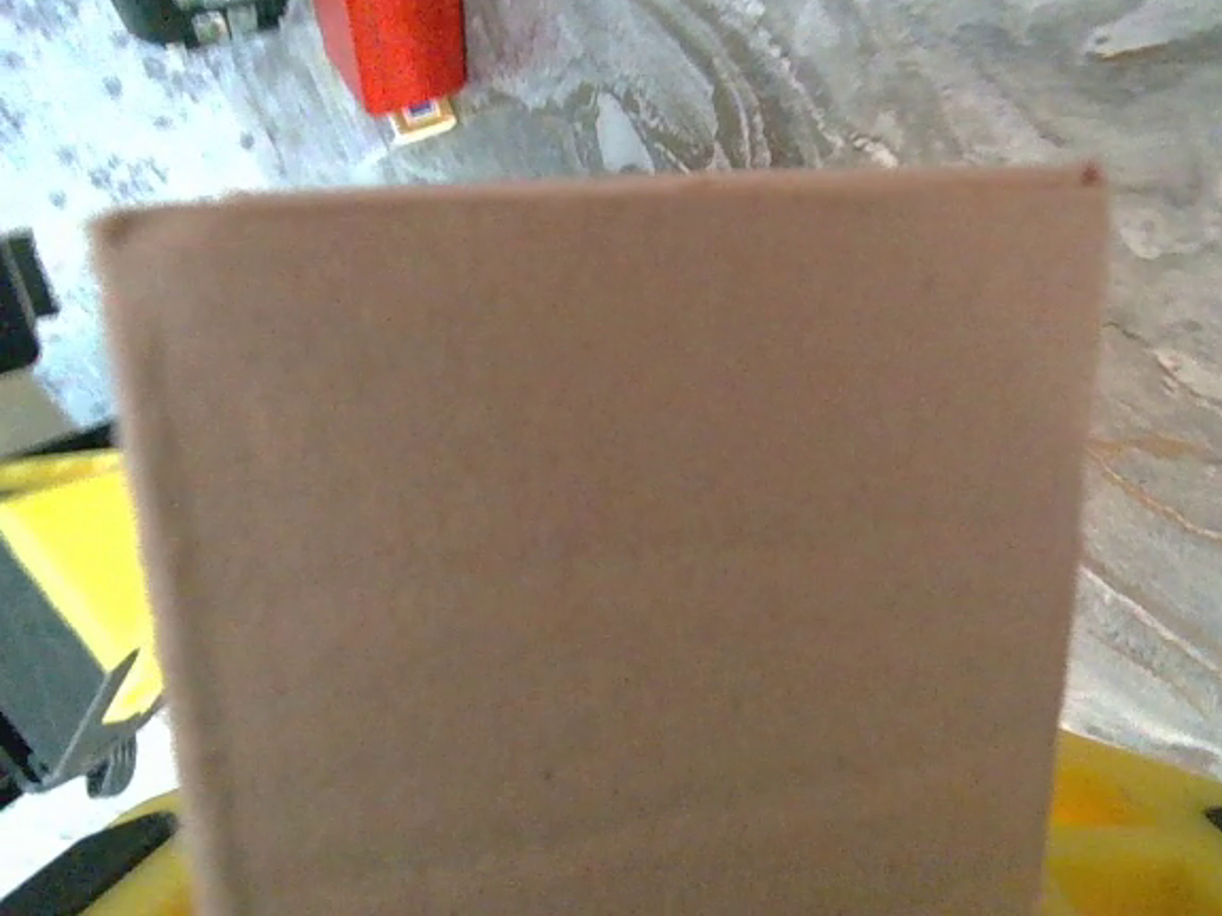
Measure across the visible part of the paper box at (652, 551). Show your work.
Physical size ≈ 5.3 cm
Edges: (147, 567), (1079, 539)
Size in pixels = √((1079 - 147)² + (567 - 539)²) = 932 px
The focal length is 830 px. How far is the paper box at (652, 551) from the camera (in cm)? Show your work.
Distance from the camera = focal length · physical size / size in pixels = 830 · 5.3 / 932 = 4.7 cm
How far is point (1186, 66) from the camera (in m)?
0.08
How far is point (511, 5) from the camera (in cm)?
19.2
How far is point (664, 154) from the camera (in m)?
0.17
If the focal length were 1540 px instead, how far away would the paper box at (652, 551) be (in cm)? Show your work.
Distance from the camera = focal length · physical size / size in pixels = 1540 · 5.3 / 932 = 8.8 cm
